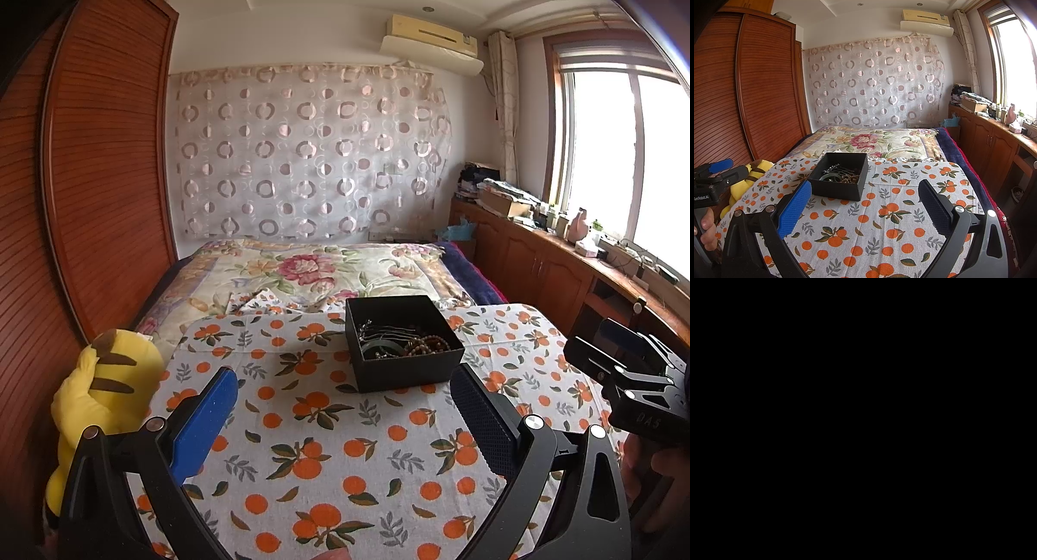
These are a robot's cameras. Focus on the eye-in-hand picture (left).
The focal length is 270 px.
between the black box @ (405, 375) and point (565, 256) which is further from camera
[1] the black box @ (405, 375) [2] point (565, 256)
2
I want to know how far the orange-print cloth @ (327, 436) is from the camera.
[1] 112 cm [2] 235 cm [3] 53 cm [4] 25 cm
4
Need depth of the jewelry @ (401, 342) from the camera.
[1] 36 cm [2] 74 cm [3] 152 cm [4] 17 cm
1
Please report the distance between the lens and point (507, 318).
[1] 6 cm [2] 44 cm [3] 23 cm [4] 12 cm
2
